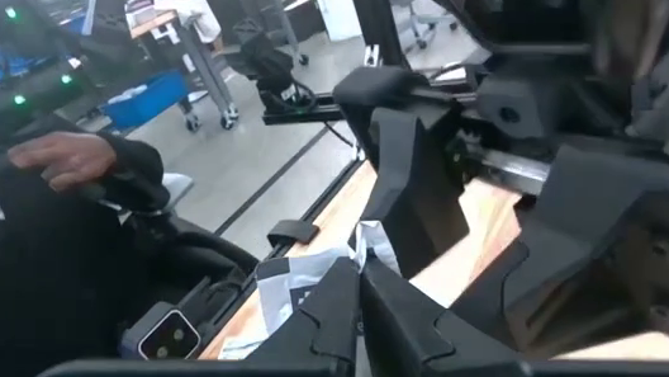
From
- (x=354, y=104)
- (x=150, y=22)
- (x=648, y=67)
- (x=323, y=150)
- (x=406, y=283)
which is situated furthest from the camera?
(x=150, y=22)

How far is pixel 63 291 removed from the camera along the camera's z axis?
0.67 meters

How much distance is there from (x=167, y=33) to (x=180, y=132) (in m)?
0.77

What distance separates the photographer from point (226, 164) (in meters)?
2.56

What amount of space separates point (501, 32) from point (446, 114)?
1.29 inches

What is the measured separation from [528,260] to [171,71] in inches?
132.65

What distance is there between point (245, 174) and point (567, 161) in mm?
2317

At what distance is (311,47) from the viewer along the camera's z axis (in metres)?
3.79

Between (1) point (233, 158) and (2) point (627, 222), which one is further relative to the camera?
(1) point (233, 158)

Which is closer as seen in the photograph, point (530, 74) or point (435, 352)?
point (435, 352)

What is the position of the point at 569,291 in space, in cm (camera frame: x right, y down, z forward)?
(6.7, 2.9, 11.8)

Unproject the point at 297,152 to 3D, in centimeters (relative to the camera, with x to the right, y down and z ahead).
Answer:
(-21.6, -20.2, 235.8)

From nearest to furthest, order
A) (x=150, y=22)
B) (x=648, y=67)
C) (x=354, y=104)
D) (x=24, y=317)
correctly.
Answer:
(x=648, y=67) → (x=354, y=104) → (x=24, y=317) → (x=150, y=22)

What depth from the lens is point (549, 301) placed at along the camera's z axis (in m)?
0.12

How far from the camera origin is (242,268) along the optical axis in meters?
0.85

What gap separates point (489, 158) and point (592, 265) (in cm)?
5.6

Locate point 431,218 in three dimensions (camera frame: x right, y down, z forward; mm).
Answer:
(38, 12, 163)

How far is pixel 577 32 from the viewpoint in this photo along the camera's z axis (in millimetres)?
122

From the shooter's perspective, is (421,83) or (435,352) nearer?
(435,352)

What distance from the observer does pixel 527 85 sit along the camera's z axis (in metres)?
0.13

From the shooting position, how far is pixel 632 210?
10.3 centimetres

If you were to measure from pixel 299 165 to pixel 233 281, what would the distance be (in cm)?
184.0

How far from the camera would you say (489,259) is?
0.33 m
